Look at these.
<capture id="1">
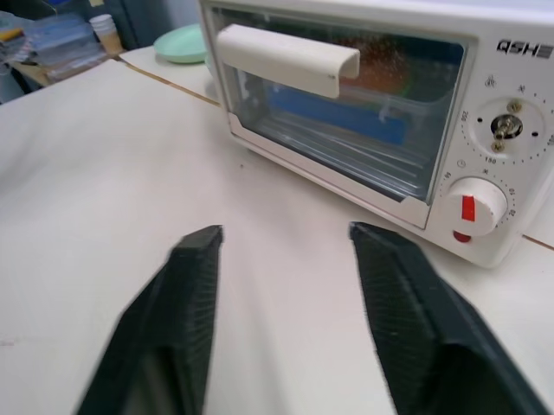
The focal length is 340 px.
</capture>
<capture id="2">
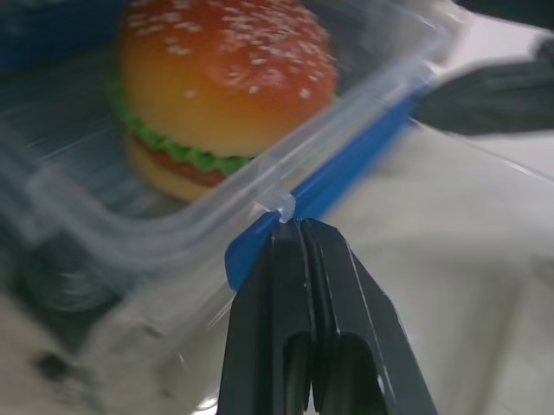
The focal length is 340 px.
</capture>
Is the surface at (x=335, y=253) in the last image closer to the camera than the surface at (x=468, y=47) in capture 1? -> yes
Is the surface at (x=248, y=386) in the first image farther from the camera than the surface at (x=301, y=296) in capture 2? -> yes
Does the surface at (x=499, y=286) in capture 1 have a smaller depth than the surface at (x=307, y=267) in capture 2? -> no
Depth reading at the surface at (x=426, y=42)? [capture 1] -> approx. 19.7 cm
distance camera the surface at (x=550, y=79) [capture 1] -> approx. 15.4 cm
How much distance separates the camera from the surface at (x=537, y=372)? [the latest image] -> approx. 14.0 cm
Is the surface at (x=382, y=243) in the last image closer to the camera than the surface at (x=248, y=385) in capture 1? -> yes
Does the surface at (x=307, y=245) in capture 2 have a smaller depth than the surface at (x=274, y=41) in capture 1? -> yes
